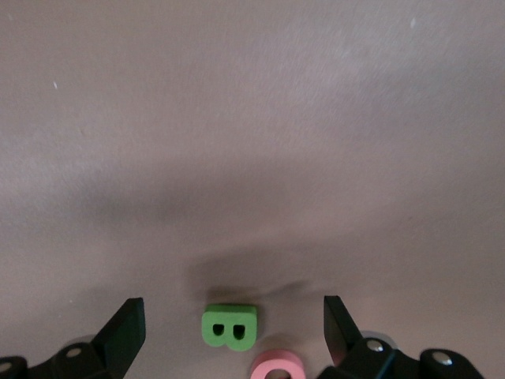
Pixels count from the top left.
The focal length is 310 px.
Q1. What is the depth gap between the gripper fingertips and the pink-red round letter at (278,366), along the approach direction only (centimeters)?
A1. 0.8 centimetres more.

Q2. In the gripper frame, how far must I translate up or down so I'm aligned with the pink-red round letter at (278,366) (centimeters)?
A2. I'd say 4.4 centimetres down.

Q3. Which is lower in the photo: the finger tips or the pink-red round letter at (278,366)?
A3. In the photo, the pink-red round letter at (278,366) appears lower than the finger tips.

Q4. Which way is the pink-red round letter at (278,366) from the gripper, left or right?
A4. It's right for the pink-red round letter at (278,366).

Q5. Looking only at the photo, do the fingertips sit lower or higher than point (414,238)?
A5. In the photo, the fingertips appear lower than point (414,238).

